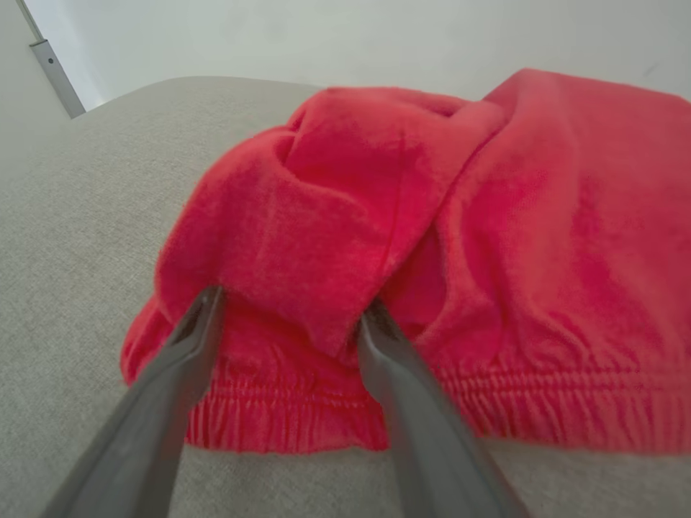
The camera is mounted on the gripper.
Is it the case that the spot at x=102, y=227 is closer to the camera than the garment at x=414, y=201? no
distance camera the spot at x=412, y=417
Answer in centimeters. 7.1
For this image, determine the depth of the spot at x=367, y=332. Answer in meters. 0.092
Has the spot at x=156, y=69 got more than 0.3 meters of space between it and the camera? yes
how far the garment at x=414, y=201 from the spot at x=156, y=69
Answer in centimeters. 85.9
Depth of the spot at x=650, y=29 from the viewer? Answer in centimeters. 35.5
